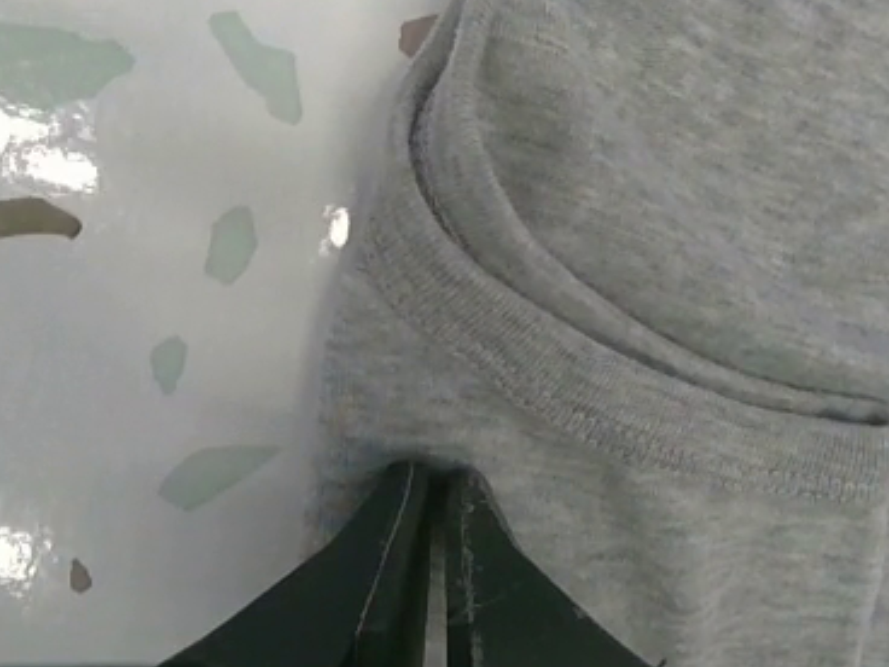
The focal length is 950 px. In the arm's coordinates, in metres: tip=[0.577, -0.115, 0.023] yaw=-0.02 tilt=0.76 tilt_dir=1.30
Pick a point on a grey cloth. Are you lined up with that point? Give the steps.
Grey cloth: pixel (820, 134)
Where the gripper would land if lowered straight down: (432, 478)
Error right in the image ~ 0.066 m
Error up in the image ~ 0.056 m
Image right, in the arm's axes = (cos(yaw), sin(yaw)) = (cos(-0.02), sin(-0.02)) = (1.000, -0.020)
Image up, in the arm's axes = (-sin(yaw), cos(yaw)) = (0.020, 1.000)
Move = error right * image right + error up * image up = 0.066 * (1.000, -0.020) + 0.056 * (0.020, 1.000) = (0.067, 0.055) m
Target = tip + move = (0.577, -0.115) + (0.067, 0.055) = (0.644, -0.060) m
Distance to move = sqrt(0.067**2 + 0.055**2) = 0.087 m
Lined up (within 0.02 m)? 0.087 >= 0.02, so no
